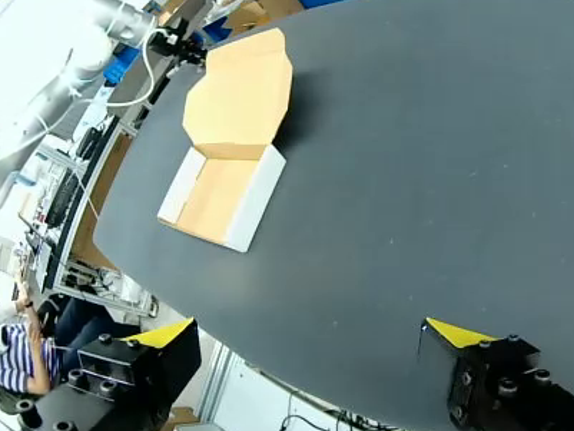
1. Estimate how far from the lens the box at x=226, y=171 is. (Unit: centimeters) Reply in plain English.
It's about 48.6 cm away.
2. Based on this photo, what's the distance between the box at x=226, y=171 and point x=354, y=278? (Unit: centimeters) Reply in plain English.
About 28.9 cm.
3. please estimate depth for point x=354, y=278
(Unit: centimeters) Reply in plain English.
The camera is 29.3 cm from point x=354, y=278.
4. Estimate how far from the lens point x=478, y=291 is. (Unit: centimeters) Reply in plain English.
21.8 cm or so.
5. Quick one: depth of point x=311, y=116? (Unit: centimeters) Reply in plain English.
Its depth is about 42.8 cm.
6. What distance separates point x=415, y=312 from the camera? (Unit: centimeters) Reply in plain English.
Around 24.5 cm.
